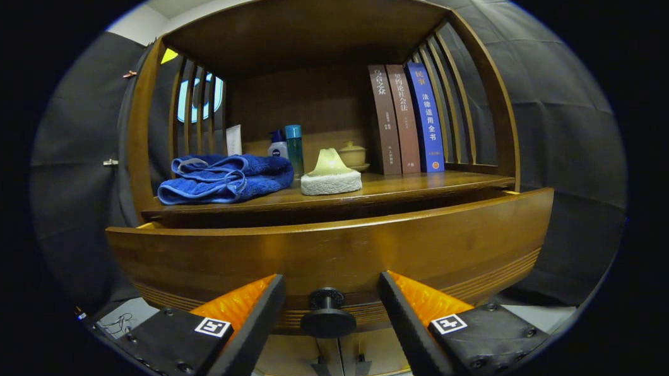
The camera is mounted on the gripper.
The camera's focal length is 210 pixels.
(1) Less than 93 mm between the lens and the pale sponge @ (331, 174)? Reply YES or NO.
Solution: NO
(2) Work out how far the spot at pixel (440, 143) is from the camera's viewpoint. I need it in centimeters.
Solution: 35.7 cm
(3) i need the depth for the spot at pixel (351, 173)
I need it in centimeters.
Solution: 23.7 cm
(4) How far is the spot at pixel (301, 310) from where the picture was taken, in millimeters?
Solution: 135 mm
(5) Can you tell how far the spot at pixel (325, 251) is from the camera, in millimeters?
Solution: 133 mm
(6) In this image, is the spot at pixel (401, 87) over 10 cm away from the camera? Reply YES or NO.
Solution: YES
